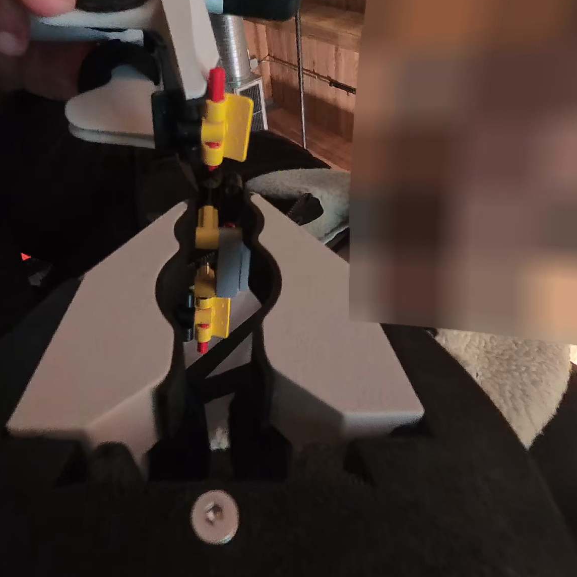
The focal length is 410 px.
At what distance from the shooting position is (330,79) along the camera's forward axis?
3857 mm

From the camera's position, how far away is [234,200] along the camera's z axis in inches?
5.32

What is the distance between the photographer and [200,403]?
28.1cm

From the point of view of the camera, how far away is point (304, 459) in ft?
0.211

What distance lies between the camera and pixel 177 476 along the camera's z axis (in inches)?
10.27

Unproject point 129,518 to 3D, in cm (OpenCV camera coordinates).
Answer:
(-2.0, 2.7, 5.1)

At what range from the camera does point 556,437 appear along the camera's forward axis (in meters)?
0.282

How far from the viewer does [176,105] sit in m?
0.119

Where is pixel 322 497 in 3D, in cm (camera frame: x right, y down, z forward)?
(0.3, 2.6, 5.7)

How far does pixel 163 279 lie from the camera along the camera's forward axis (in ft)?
0.301

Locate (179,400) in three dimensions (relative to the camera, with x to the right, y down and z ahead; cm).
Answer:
(-2.0, 1.9, 7.4)

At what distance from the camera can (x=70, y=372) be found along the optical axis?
0.069 meters
